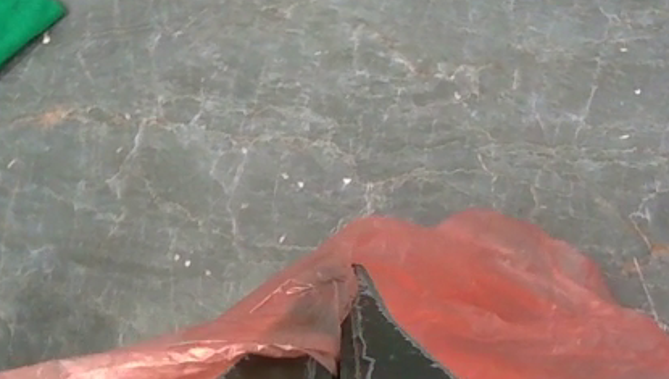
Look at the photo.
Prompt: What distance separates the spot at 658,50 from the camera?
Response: 37.9cm

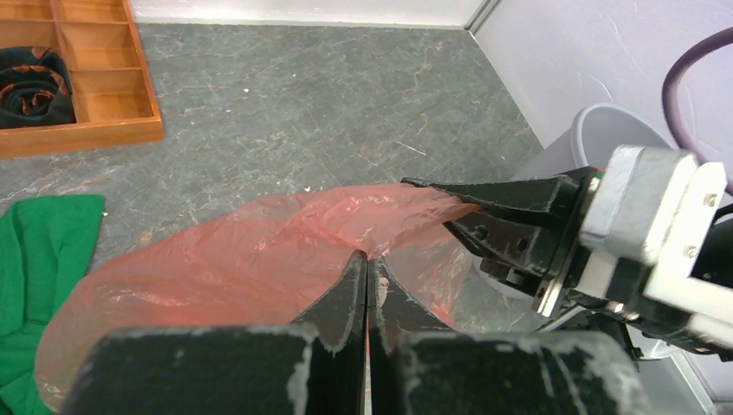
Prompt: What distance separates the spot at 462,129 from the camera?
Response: 79.5cm

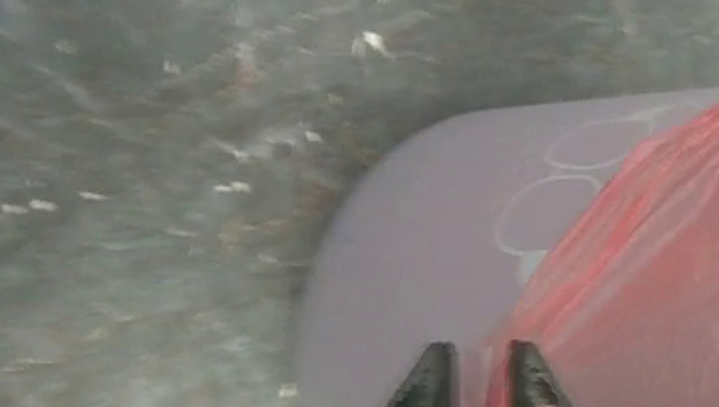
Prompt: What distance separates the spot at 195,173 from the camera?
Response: 28.0cm

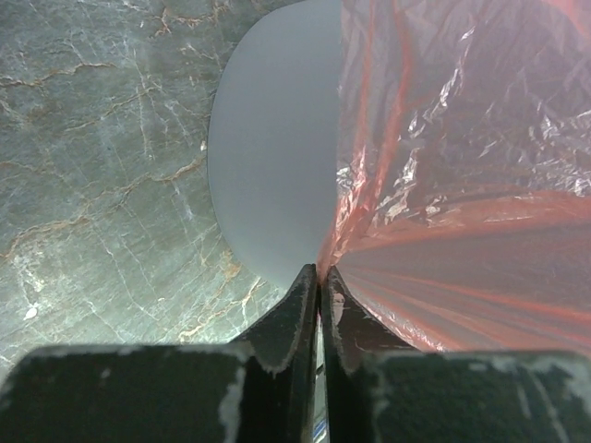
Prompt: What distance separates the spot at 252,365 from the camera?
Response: 3.6cm

